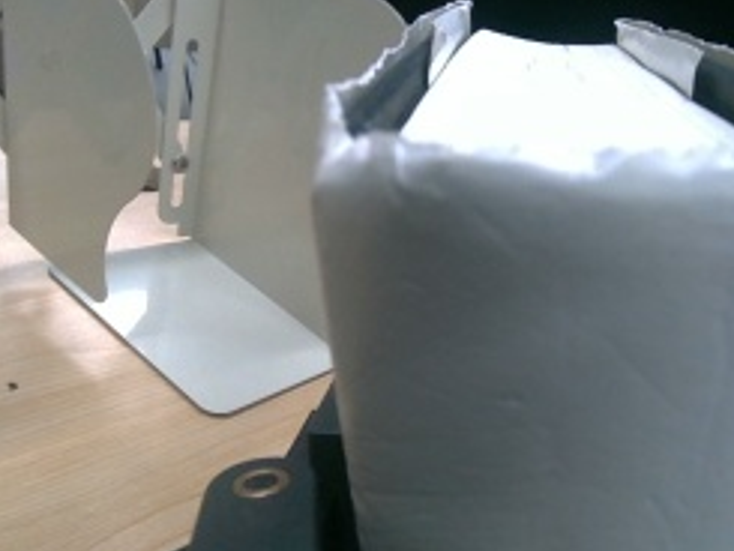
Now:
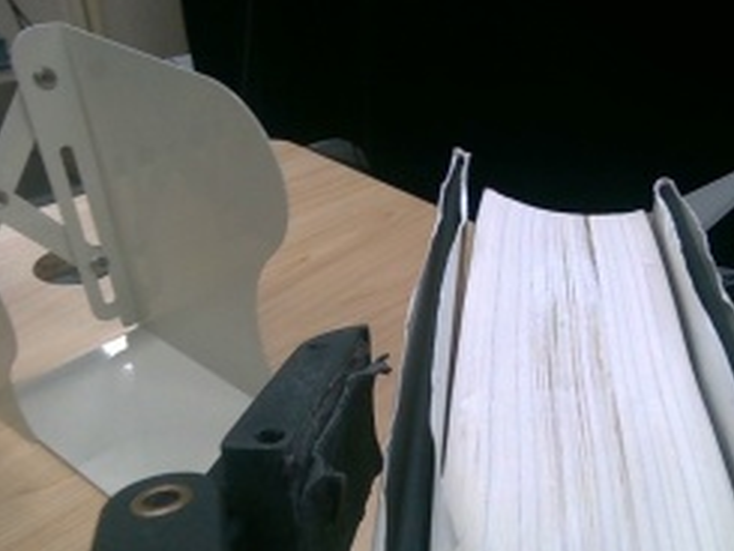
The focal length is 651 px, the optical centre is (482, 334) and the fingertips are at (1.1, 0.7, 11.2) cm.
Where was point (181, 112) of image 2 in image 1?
[315, 23]
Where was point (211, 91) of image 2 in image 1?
[365, 5]
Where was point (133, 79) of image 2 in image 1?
out of view
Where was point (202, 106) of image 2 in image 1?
[340, 21]
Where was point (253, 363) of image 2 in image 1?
[307, 293]
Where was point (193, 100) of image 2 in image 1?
[333, 12]
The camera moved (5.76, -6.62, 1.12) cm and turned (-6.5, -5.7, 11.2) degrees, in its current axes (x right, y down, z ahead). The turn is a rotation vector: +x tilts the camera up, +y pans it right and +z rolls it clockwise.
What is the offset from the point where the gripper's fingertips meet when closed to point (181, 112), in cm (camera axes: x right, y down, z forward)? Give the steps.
In image 1: (315, 23)
Lens distortion: small
Corrected for the turn = (315, 23) rotated by (6.5, 5.7, -11.2) degrees = (308, -29)
Parallax in y = -29 - 112 = -141 px
Pixels from centre = -29 - 334 = -363 px
Depth = (focal length · move down - pixels from centre · move ahead) / parallax = (651 · (-6.62) - (-363) · 1.12) / (-141) = (-4309.62 - (-406.56)) / (-141) = -3903.06 / (-141) = 27.7 cm
Right of the camera = (x - centre x) · depth / focal length = (181 - 482) · 27.7 / 651 = -12.8 cm
Down from the camera = (y - centre y) · depth / focal length = (112 - 334) · 27.7 / 651 = -9.4 cm
Offset = (right, down, depth) - fingertips = (-12.8, -9.4, 27.7) - (1.1, 0.7, 11.2) = (-13.9, -10.1, 16.5) cm
If I closed now, would that point be between the fingertips? no
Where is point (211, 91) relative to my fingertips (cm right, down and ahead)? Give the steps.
In image 1: (365, 5)
Lens distortion: small
Corrected for the turn = (365, 5) rotated by (6.5, 5.7, -11.2) degrees = (354, -61)
Parallax in y = -61 - 91 = -152 px
Pixels from centre = -61 - 334 = -395 px
Depth = (focal length · move down - pixels from centre · move ahead) / parallax = (651 · (-6.62) - (-395) · 1.12) / (-152) = (-4309.62 - (-442.4)) / (-152) = -3867.22 / (-152) = 25.4 cm
Right of the camera = (x - centre x) · depth / focal length = (211 - 482) · 25.4 / 651 = -10.6 cm
Down from the camera = (y - centre y) · depth / focal length = (91 - 334) · 25.4 / 651 = -9.5 cm
Offset = (right, down, depth) - fingertips = (-10.6, -9.5, 25.4) - (1.1, 0.7, 11.2) = (-11.7, -10.2, 14.2) cm
If I closed now, would that point be between the fingertips? no
